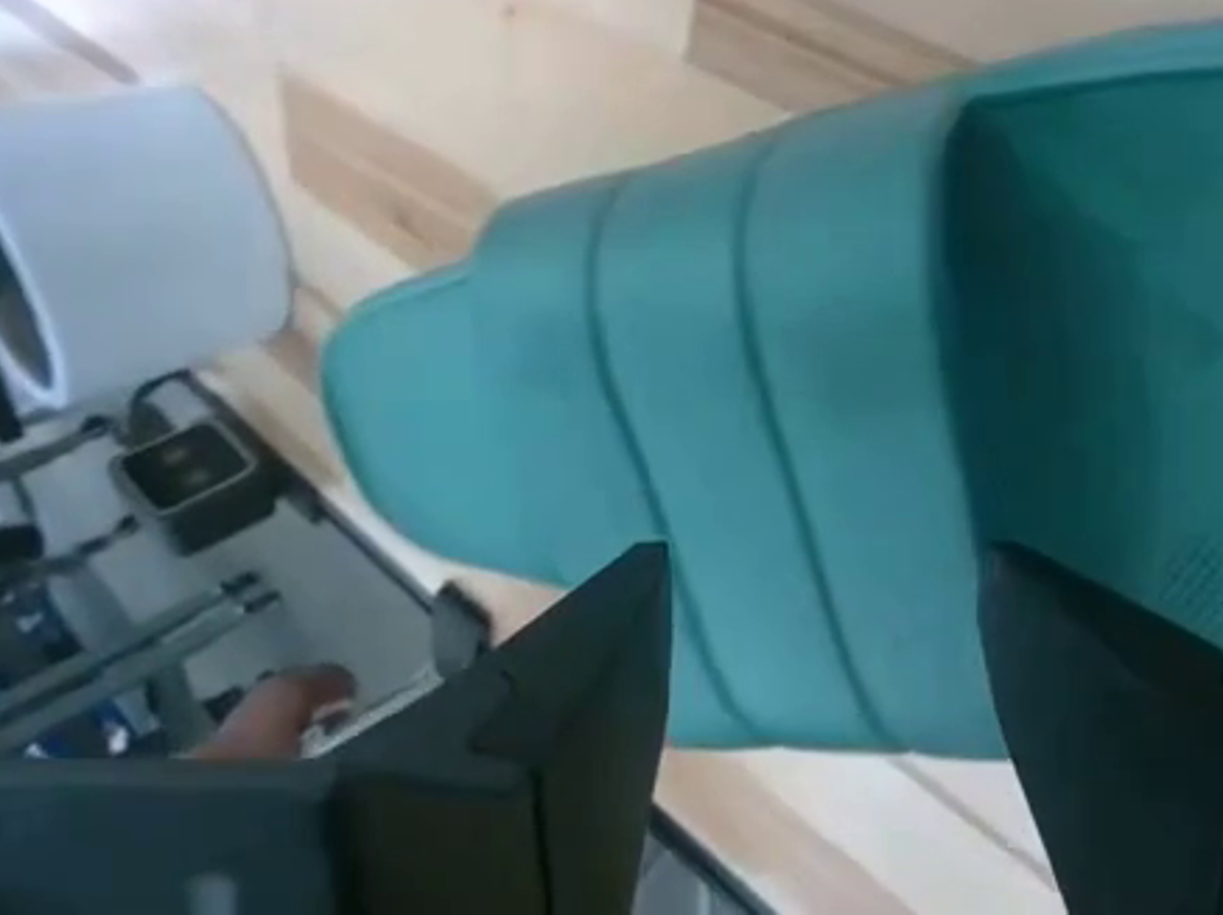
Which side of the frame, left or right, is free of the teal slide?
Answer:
left
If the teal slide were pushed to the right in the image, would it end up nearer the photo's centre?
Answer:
no
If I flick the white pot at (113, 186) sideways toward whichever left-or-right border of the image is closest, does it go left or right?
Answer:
left
